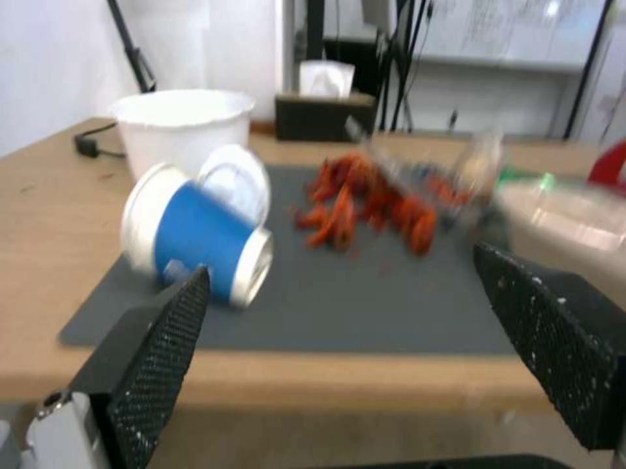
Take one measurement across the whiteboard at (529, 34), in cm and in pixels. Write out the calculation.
Physical span ≈ 135.6 cm
Edges: (418, 34), (594, 34)
Span in pixels = 594 − 418 = 176 px
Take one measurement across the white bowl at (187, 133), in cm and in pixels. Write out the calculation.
Physical span ≈ 18.1 cm
Edges: (122, 136), (248, 131)
Span in pixels = √((248 − 122)² + (136 − 131)²) = 126 px
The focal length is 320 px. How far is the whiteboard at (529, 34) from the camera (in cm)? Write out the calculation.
Depth = focal length × physical span ÷ span in pixels = 320 × 135.6 ÷ 176 = 246.5 cm
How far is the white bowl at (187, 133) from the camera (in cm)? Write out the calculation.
Depth = focal length × physical span ÷ span in pixels = 320 × 18.1 ÷ 126 = 46.0 cm
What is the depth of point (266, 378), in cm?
25.3
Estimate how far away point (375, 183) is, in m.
0.490
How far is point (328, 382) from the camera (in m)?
0.252
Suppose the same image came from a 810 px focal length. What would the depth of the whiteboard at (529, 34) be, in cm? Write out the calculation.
Depth = focal length × physical span ÷ span in pixels = 810 × 135.6 ÷ 176 = 624.1 cm
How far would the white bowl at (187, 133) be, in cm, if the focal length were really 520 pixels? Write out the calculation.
Depth = focal length × physical span ÷ span in pixels = 520 × 18.1 ÷ 126 = 74.7 cm
